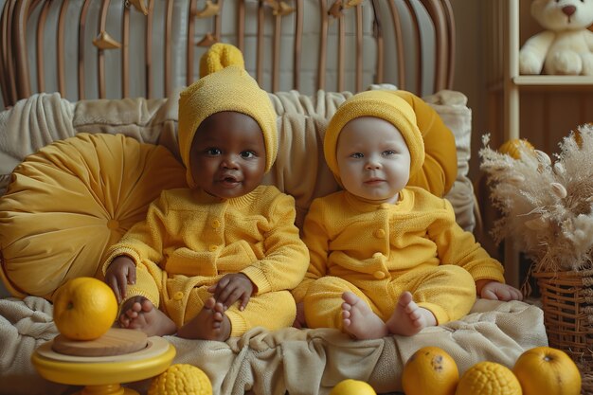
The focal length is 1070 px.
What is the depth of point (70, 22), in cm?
218.1
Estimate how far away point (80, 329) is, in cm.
138.7
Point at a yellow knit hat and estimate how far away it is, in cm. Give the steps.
Location: (224, 98)
Endpoints: (195, 185), (220, 43)
Size in pixels = sqrt((220 - 195)**2 + (185 - 43)**2) = 144 px
Real size ~ 23.2 cm
Distance = focal length * real size / size in pixels = 1070 * 23.2 / 144 = 172.4 cm
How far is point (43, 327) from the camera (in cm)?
154.3
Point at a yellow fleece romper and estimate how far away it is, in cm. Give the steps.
Location: (389, 257)
Endpoints: (310, 253), (501, 266)
Size in pixels = sqrt((501 - 310)**2 + (266 - 253)**2) = 191 px
Real size ~ 30.7 cm
Distance = focal length * real size / size in pixels = 1070 * 30.7 / 191 = 172.0 cm
